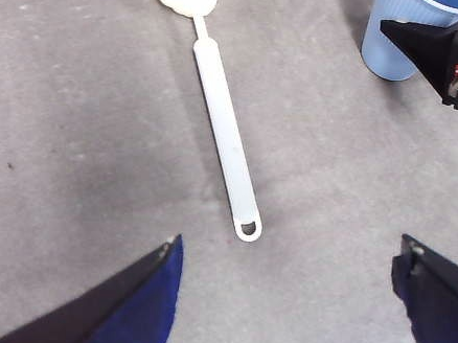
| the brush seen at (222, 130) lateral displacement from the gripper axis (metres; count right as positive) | -0.05 |
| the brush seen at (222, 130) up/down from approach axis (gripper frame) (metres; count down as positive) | 0.04 |
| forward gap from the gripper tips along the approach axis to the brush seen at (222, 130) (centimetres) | 24 |
